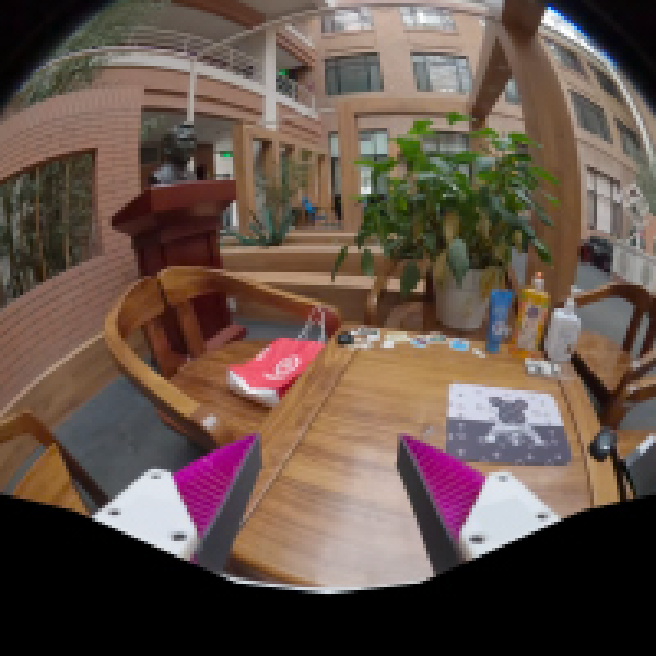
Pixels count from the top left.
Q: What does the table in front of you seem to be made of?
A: It seems to be made of wood with a smooth brown finish.
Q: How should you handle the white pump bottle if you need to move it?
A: Grip it gently around the body, keep it upright and avoid pressing the pump.
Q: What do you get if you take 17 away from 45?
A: Taking 17 away from 45 leaves 28.
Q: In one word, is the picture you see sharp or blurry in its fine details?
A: Blurry
Q: Quick one: depth of the blue bottle at 500,313 (cm)? Roughly is fine. Return JSON.
A: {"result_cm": 61}
